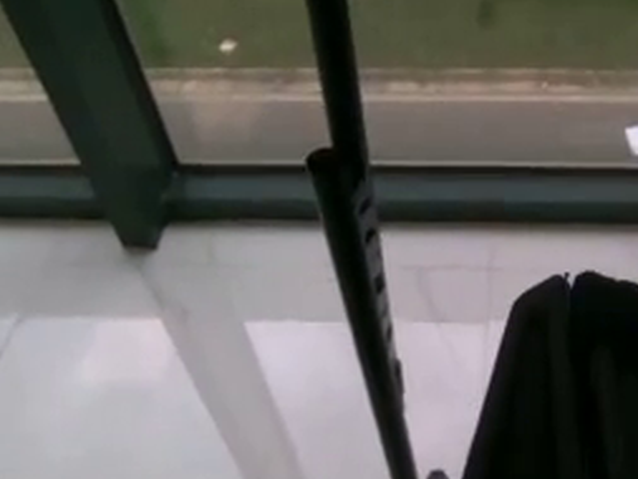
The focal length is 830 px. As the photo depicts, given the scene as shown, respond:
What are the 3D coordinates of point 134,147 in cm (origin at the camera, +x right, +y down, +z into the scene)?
(-30.7, -15.4, 155.6)

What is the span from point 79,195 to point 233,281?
0.359m

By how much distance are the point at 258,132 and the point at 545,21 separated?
0.571m

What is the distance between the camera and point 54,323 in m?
1.508

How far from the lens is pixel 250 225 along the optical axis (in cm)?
160.0

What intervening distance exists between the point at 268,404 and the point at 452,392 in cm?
28.7

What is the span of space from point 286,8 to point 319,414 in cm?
65.0

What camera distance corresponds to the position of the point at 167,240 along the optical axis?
1.608m

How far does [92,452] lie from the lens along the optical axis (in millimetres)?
1304

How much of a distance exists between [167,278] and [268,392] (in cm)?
33.0

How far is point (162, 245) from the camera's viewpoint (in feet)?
5.250

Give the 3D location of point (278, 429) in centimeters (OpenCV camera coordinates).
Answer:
(-5.9, 29.1, 127.6)

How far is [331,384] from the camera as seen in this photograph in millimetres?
1317

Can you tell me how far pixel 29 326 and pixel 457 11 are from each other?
88.5 cm

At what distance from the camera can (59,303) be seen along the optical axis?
1.541m

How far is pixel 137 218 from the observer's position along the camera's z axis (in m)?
1.577

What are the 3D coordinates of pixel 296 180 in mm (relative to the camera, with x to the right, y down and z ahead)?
(-35, -108, 1610)

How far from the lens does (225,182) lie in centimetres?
164.7
